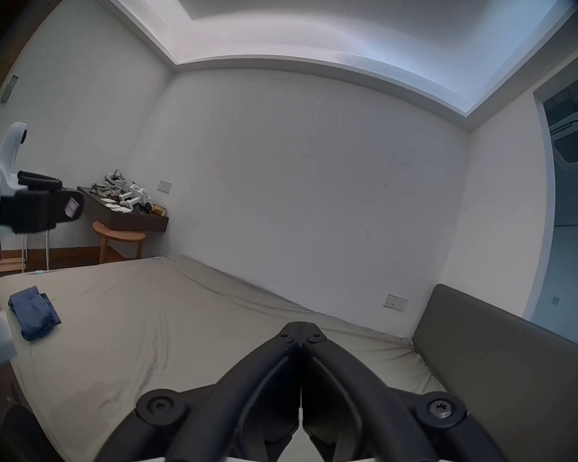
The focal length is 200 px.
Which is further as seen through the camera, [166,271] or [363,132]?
[363,132]

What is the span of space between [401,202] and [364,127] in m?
0.65

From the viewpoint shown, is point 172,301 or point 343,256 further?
point 343,256

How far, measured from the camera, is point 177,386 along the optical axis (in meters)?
0.43

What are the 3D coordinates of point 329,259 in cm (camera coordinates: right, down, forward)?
(28.3, 19.9, 139.3)

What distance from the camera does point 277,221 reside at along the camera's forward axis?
146.9cm

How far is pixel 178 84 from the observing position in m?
1.73

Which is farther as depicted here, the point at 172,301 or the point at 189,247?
the point at 189,247

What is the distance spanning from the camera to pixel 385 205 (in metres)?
1.33

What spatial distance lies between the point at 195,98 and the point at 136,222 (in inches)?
53.10

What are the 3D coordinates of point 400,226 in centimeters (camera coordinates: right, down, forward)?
(79.3, -3.5, 130.6)

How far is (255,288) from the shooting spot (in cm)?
143.2

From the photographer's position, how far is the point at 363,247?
4.435 ft

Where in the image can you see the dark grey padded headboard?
[511, 358]

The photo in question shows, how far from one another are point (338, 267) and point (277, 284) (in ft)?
1.52

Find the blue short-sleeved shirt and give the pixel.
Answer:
[34,312]

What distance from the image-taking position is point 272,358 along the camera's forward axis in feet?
0.24

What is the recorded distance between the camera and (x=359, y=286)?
134.8 centimetres

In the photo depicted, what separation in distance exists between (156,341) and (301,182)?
1.29m
